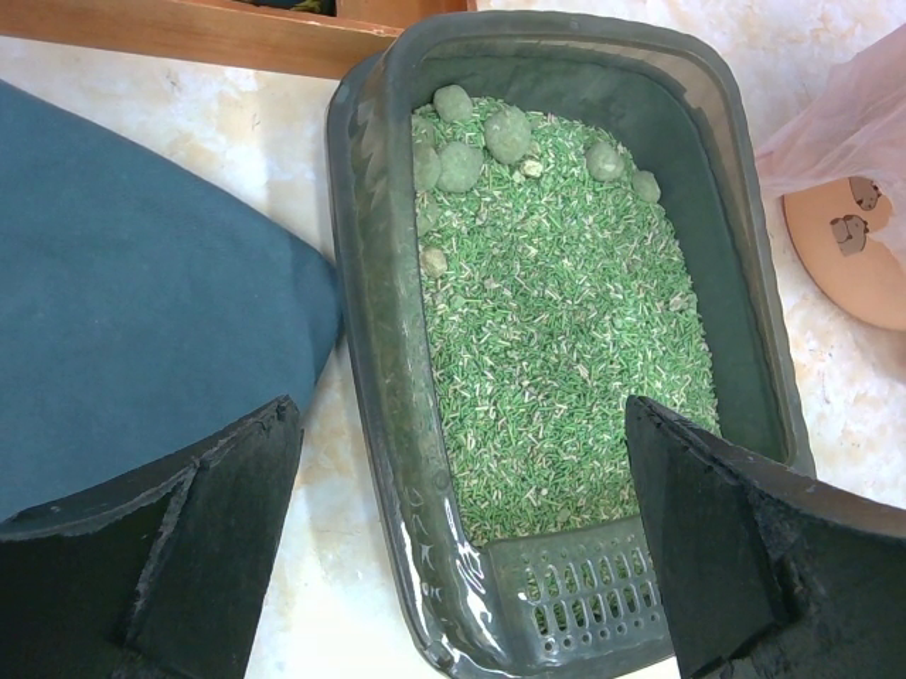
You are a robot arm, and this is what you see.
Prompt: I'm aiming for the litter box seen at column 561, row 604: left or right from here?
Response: right

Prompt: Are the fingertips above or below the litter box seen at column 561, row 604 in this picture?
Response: above

